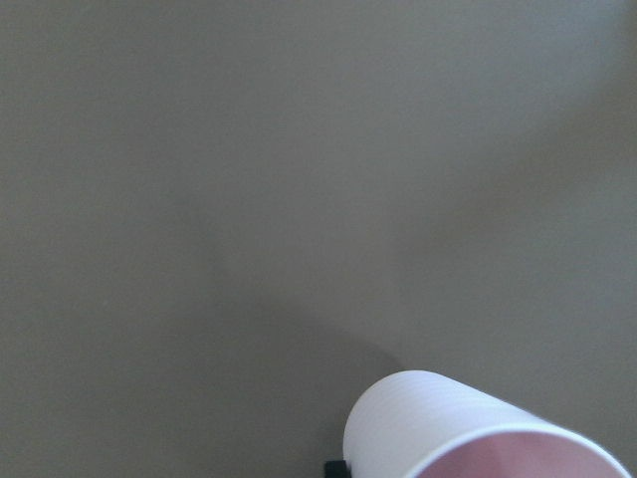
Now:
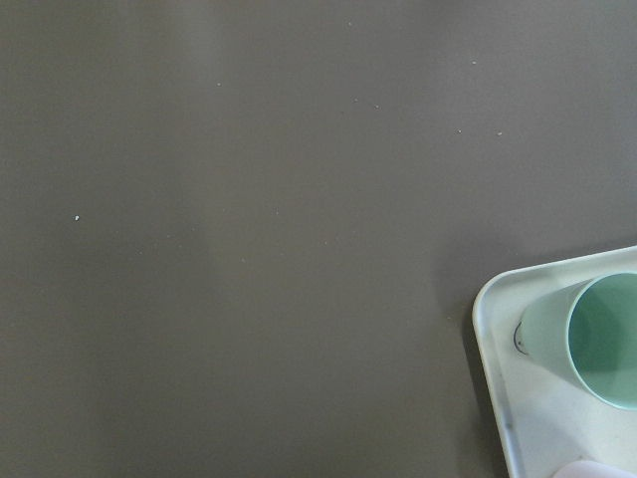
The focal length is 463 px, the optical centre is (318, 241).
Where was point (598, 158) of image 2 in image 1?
out of view
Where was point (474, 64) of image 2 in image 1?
out of view
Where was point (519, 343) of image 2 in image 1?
out of view
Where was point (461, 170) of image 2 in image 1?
out of view
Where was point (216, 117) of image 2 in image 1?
out of view
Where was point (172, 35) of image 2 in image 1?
out of view
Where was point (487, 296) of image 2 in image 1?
out of view
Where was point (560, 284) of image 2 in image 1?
out of view
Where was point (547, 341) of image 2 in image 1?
out of view
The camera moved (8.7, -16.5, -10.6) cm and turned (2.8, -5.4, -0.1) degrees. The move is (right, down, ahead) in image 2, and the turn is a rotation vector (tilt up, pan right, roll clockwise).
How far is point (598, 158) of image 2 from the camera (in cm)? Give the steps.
Same point in image 1: out of view, so can't triangulate
Estimated depth ≈ 36.1 cm
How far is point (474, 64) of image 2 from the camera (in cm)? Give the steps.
Same point in image 1: out of view, so can't triangulate
Estimated depth ≈ 37.1 cm
